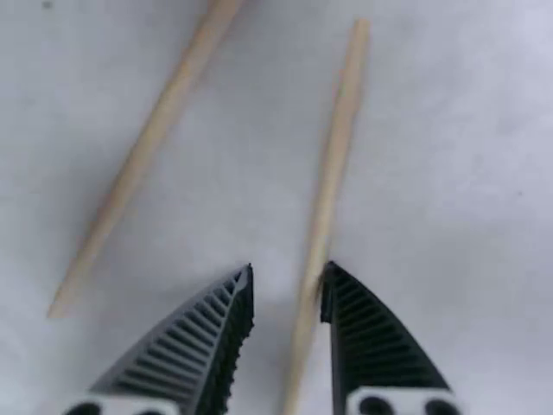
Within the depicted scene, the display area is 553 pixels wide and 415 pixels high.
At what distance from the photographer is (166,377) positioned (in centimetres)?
8.8

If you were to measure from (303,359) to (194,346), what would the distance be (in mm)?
65

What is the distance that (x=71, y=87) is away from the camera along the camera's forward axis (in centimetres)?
10.5

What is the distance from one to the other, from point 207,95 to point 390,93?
0.049m

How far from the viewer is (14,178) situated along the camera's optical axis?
4.60 inches

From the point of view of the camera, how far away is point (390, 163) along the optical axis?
4.49 inches

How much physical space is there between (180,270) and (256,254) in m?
0.026

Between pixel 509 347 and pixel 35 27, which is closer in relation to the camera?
pixel 35 27

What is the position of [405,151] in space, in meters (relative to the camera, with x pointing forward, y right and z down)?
(0.112, 0.039, -0.015)

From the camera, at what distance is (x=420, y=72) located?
0.103 metres

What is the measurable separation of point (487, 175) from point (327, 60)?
5.9 centimetres

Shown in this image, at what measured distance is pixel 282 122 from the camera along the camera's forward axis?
10.9cm

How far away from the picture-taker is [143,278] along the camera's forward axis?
13.3 centimetres

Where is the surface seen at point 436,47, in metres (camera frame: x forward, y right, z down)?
(0.100, 0.043, -0.040)

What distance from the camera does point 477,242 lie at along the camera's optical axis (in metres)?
0.126
